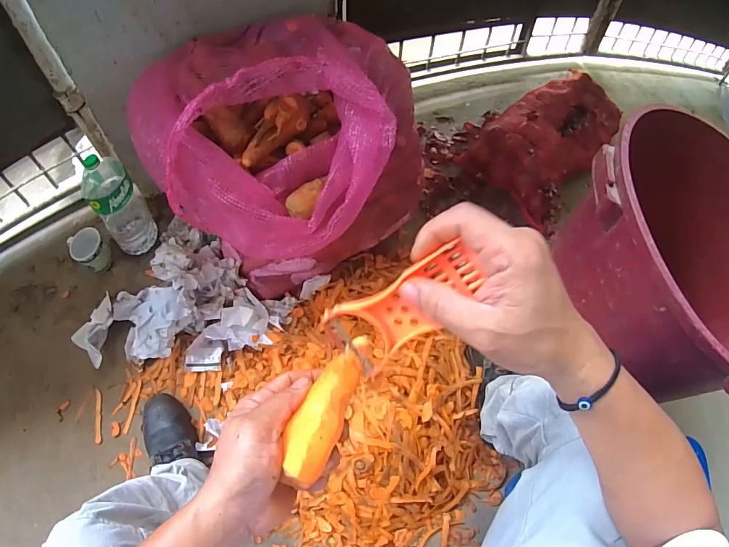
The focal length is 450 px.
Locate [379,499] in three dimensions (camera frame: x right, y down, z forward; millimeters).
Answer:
(30, 395, 711)

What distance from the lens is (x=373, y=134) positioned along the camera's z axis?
23.37 inches

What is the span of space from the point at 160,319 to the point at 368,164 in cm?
53.4

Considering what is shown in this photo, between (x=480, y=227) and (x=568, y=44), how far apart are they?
1506 millimetres

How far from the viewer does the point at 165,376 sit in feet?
2.77

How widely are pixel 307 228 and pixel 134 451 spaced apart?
0.60 meters

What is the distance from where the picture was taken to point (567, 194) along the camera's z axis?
1.08 metres

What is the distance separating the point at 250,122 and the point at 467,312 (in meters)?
0.57

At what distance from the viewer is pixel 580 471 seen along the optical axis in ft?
1.11

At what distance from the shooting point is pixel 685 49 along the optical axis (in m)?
1.39

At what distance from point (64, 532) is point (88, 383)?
2.086ft

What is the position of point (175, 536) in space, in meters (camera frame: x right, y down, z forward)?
(-0.133, 0.181, 0.251)

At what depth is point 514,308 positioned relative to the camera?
9.56 inches

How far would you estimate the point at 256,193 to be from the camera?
0.62 meters

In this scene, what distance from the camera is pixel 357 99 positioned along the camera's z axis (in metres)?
0.57

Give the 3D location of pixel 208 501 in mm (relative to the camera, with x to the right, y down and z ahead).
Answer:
(-107, 153, 261)

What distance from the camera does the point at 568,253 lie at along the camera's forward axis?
2.080 ft
